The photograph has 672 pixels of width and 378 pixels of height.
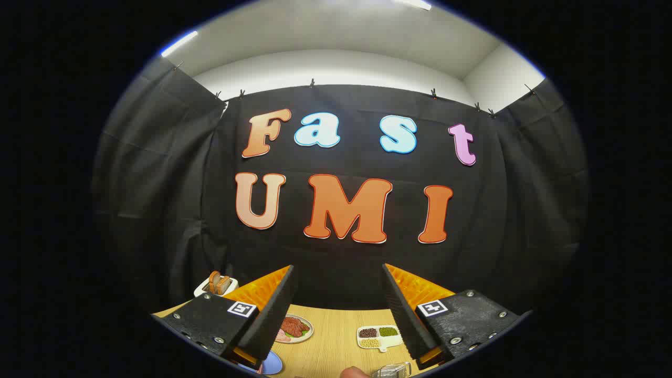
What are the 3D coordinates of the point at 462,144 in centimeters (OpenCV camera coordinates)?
(65.0, -31.8, 71.6)

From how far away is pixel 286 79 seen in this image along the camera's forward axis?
2.842ft

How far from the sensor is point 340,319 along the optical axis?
1.667 feet

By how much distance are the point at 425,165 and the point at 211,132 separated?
49.66 inches

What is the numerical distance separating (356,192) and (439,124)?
625mm

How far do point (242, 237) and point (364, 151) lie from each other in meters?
0.79

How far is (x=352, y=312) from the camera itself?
0.57m

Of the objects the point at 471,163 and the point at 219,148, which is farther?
the point at 219,148

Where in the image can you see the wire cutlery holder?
(393, 370)

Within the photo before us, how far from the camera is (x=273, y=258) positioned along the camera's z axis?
0.75 m

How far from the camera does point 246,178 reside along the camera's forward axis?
79.6 cm

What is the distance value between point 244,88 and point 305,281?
1.49 meters

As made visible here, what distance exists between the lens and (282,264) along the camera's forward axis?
29.20 inches

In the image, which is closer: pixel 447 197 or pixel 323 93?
pixel 447 197

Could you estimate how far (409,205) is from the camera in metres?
0.72

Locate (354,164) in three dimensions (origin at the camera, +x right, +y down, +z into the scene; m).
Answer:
(0.061, -0.164, 0.757)

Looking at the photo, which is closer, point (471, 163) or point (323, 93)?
point (471, 163)
